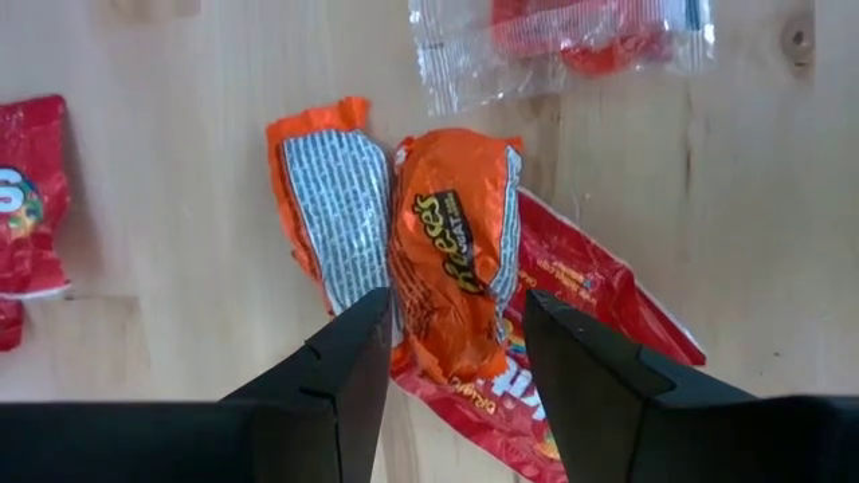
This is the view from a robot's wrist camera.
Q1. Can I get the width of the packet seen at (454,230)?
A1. 1.4 inches.

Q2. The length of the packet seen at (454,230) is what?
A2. 2.7 inches.

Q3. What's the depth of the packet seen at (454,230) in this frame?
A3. 4.6 inches.

